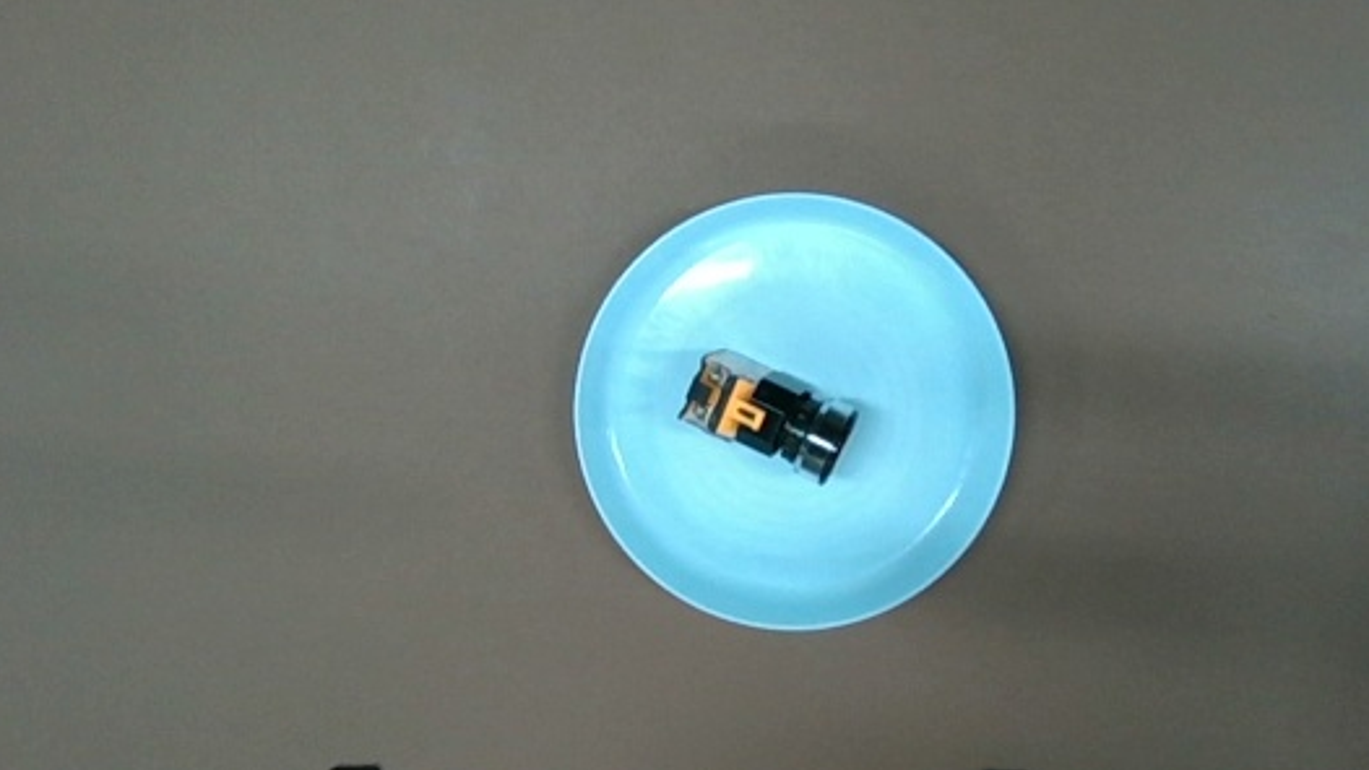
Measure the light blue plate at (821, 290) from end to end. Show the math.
Real size ≈ 18.7 cm
Edges: (576, 411), (1013, 411)
Size in the image = 1013 - 576 = 437 px
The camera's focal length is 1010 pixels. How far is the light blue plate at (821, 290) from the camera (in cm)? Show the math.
Distance from the camera = focal length * real size / size in the image = 1010 * 18.7 / 437 = 43.2 cm
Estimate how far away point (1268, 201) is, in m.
0.415
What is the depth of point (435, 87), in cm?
43.9
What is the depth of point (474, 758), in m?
0.485
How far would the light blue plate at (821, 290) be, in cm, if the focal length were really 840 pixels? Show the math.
Distance from the camera = focal length * real size / size in the image = 840 * 18.7 / 437 = 35.9 cm
